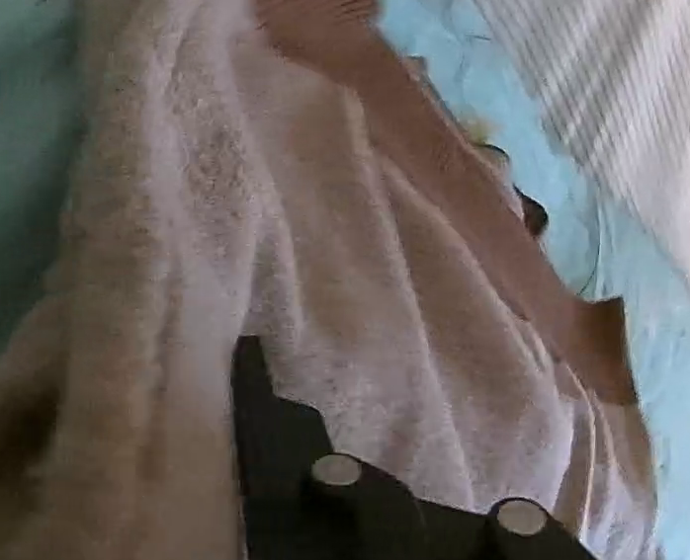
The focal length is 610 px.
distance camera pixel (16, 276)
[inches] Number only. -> 4.9
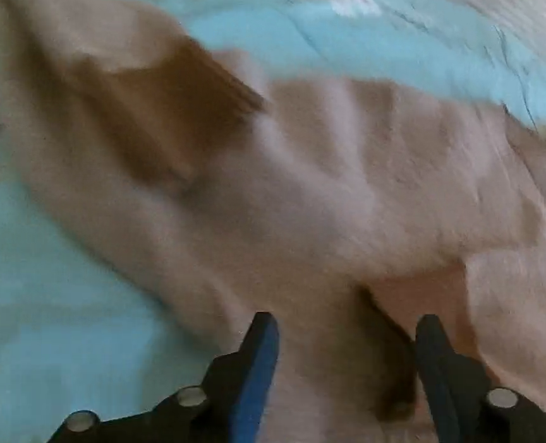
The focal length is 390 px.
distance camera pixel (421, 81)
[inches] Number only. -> 10.8
